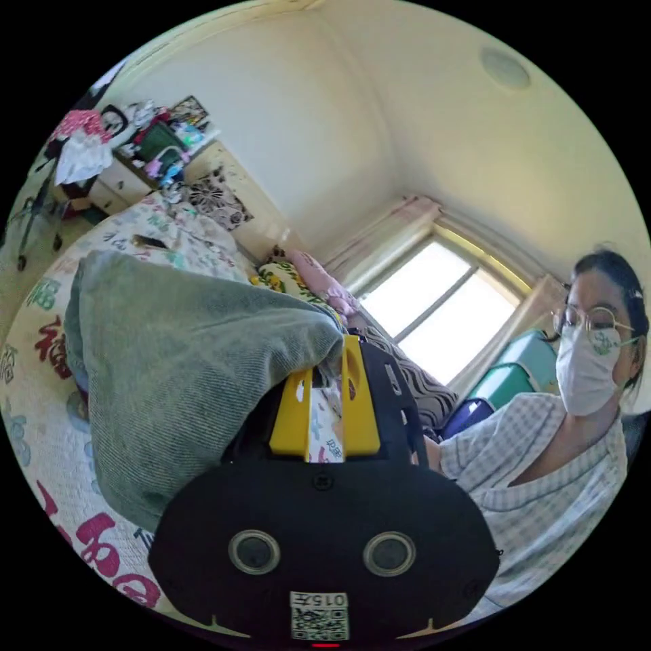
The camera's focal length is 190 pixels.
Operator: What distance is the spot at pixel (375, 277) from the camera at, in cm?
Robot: Approximately 244.6 cm.
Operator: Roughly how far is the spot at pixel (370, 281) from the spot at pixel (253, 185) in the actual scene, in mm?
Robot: Approximately 1849 mm.
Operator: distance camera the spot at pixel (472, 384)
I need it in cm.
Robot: Close to 127.9 cm.
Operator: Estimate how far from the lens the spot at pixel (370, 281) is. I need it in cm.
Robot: About 245.0 cm.
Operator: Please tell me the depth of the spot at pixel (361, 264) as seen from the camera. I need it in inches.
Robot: It's 89.7 in away.
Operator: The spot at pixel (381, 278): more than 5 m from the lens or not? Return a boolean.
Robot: false
